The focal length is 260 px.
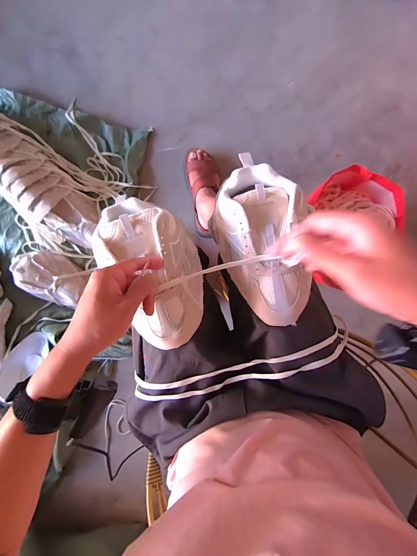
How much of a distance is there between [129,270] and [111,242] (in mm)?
56

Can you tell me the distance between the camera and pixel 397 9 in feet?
2.766

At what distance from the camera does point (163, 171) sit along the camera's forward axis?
867mm

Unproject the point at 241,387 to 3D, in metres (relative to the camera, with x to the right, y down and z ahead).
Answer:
(0.053, 0.177, 0.417)

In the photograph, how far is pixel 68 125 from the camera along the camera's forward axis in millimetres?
817

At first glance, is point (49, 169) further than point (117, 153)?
No

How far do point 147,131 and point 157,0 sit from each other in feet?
1.436

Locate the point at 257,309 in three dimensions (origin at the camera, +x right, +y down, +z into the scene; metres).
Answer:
(0.075, 0.048, 0.398)

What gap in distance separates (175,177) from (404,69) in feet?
2.801

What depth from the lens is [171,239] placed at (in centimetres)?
36.6

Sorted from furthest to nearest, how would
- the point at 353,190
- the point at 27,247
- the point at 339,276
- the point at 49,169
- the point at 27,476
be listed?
the point at 27,247 > the point at 49,169 > the point at 353,190 > the point at 27,476 > the point at 339,276

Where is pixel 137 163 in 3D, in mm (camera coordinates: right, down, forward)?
(-231, -371, 837)

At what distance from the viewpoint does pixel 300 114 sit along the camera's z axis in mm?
860

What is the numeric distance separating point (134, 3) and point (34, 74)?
407 millimetres

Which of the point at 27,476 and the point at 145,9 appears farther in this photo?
the point at 145,9

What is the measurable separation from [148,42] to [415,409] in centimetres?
121.3

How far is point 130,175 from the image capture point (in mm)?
827

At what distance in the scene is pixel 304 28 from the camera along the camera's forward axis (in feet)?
2.757

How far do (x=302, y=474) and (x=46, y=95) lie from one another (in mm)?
1172

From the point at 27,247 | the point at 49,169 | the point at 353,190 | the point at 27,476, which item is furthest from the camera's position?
the point at 27,247

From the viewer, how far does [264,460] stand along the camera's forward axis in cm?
31.5

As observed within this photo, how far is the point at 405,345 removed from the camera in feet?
0.752
